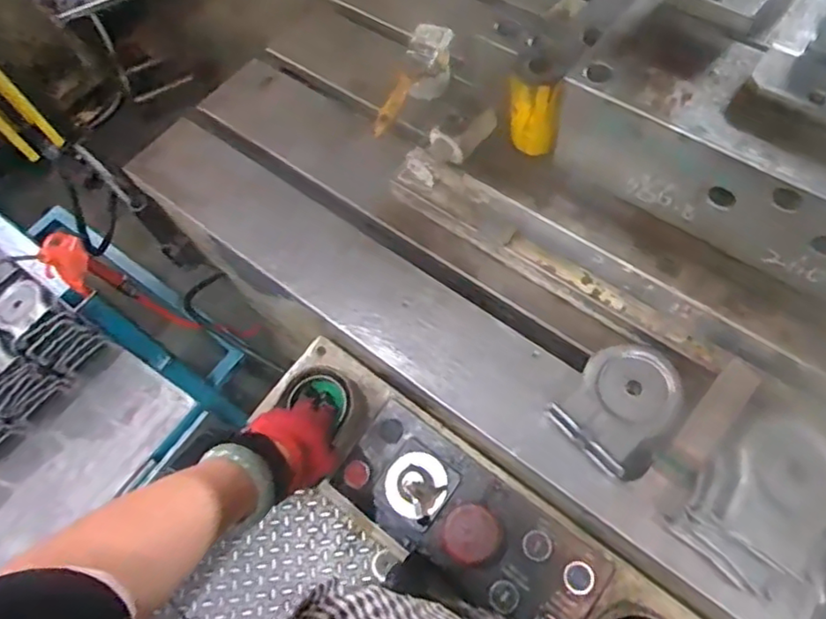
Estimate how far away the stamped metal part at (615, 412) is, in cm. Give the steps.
Edges: (666, 358), (585, 452)
Physical size ≈ 12.5 cm
Size in pixels = √((666 - 585)² + (452 - 358)²) = 124 px
Focal length ≈ 600 px
Distance = focal length × physical size / size in pixels = 600 × 12.5 / 124 = 60.5 cm
